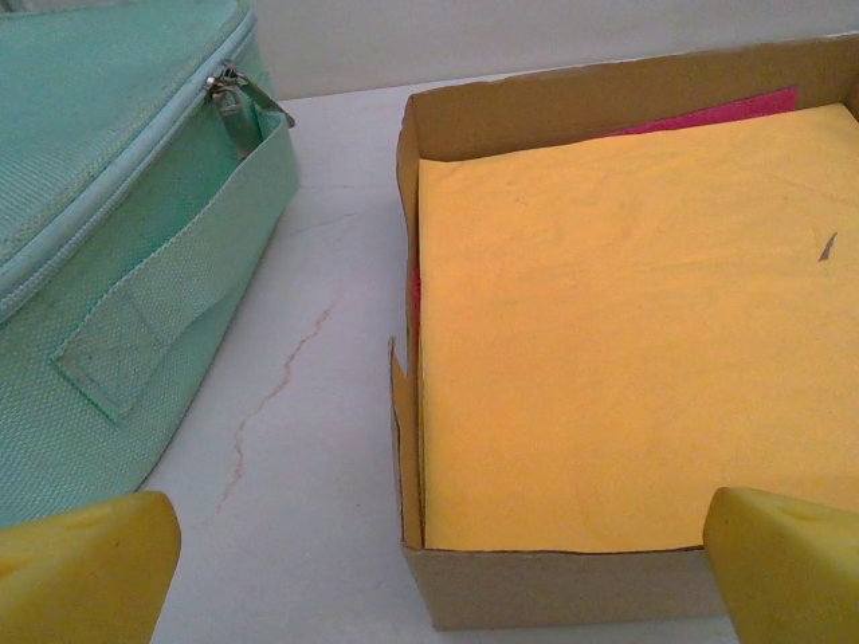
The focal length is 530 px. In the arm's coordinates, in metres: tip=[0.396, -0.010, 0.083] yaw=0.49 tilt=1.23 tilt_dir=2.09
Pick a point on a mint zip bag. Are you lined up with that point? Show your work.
Mint zip bag: at (94, 201)
Where the gripper would land if lowered straight down: (447, 555)
Error right in the picture ~ -0.099 m
Error up in the picture ~ 0.093 m
Picture right, in the arm's axes = (cos(yaw), sin(yaw)) = (cos(0.49), sin(0.49)) = (0.882, 0.471)
Picture up, in the arm's axes = (-sin(yaw), cos(yaw)) = (-0.471, 0.882)
Move = error right * picture right + error up * picture up = -0.099 * (0.882, 0.471) + 0.093 * (-0.471, 0.882) = (-0.131, 0.035) m
Goal = tip + move = (0.396, -0.010) + (-0.131, 0.035) = (0.265, 0.025) m
Distance to move = sqrt((-0.131)**2 + 0.035**2) = 0.136 m
Lined up (within 0.02 m)? 0.136 >= 0.02, so no
